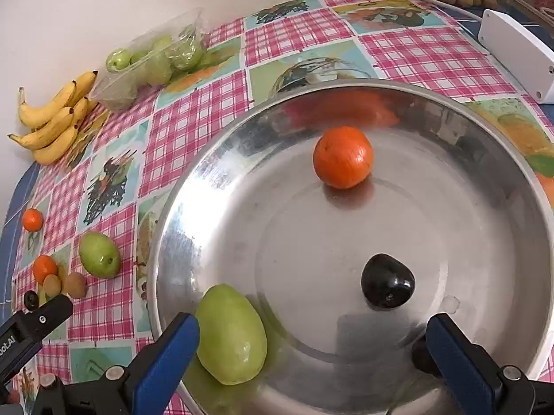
The segment joining the steel bowl at (451, 200) and the orange at (342, 156) has a length of 3 in.
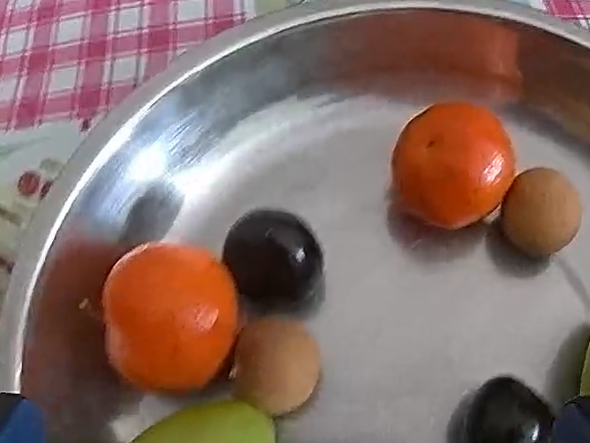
The segment joining the steel bowl at (283, 113) and the tangerine at (168, 299) has a length of 3 in.
